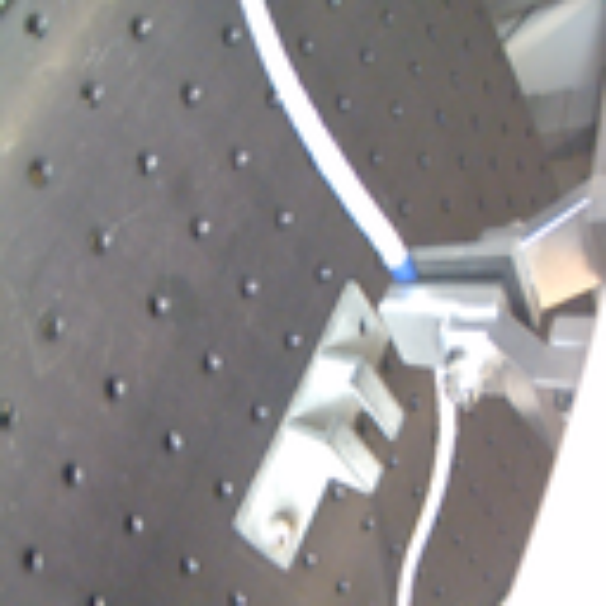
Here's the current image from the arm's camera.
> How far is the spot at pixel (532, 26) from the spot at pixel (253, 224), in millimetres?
1016 millimetres.
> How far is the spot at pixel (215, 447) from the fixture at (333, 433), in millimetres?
41 millimetres.
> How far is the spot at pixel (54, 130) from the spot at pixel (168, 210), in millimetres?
42 millimetres.
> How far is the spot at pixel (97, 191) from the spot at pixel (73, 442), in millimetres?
58 millimetres.
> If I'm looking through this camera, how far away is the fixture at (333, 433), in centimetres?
16.7 centimetres.
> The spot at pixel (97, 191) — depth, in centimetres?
14.3 centimetres.
